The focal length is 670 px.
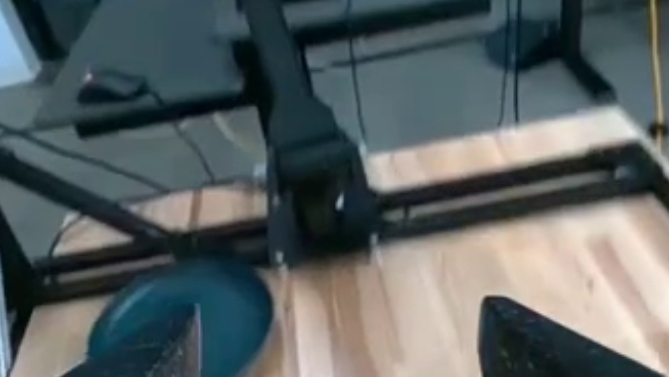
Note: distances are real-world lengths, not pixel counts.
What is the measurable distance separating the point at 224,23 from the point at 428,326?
59.2 cm

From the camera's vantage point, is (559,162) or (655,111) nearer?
(559,162)

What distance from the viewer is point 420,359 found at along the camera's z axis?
626mm

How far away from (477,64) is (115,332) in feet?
8.151

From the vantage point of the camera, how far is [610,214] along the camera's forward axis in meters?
0.748

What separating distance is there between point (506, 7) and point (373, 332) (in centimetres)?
61.0

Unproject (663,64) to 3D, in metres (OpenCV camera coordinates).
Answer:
(1.276, -0.479, 2.711)

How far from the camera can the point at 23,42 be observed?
353.7 centimetres

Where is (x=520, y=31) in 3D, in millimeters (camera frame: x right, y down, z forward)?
(803, -679, 2993)

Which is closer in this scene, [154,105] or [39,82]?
[154,105]

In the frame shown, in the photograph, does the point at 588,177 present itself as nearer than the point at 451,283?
No

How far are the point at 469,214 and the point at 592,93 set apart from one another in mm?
2042

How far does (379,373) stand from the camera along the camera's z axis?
0.618 m

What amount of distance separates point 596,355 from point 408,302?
2.003 ft

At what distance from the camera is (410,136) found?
2.531 m

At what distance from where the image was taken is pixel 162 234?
0.742m

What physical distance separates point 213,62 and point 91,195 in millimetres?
462

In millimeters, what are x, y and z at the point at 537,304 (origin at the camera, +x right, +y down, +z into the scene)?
(195, 113, 659)

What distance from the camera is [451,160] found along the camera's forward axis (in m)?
0.876

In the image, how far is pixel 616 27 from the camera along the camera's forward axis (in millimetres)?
3027

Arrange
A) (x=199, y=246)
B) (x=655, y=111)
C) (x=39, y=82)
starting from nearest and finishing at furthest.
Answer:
(x=199, y=246), (x=655, y=111), (x=39, y=82)

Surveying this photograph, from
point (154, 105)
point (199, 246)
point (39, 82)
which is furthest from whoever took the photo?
point (39, 82)

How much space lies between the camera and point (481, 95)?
2707 millimetres
